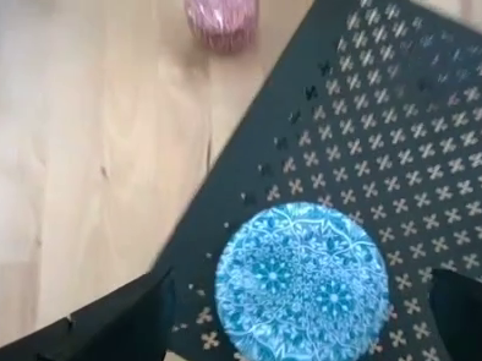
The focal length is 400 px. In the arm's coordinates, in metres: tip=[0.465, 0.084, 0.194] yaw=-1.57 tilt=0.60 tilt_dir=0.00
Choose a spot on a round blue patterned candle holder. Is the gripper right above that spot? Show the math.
Round blue patterned candle holder: at (301, 273)
Going straight down, the gripper lands at: (302, 295)
Error right in the image ~ -0.001 m
Error up in the image ~ 0.007 m
Image right, in the arm's axes = (cos(yaw), sin(yaw)) = (cos(-1.57), sin(-1.57)) = (0.001, -1.000)
Image up, in the arm's axes = (-sin(yaw), cos(yaw)) = (1.000, 0.001)
Move = error right * image right + error up * image up = -0.001 * (0.001, -1.000) + 0.007 * (1.000, 0.001) = (0.007, 0.001) m
New position = tip + move = (0.465, 0.084) + (0.007, 0.001) = (0.472, 0.085) m
Distance to move = sqrt(0.007**2 + 0.001**2) = 0.007 m
Lined up (within 0.02 m)? 0.007 < 0.02, so yes
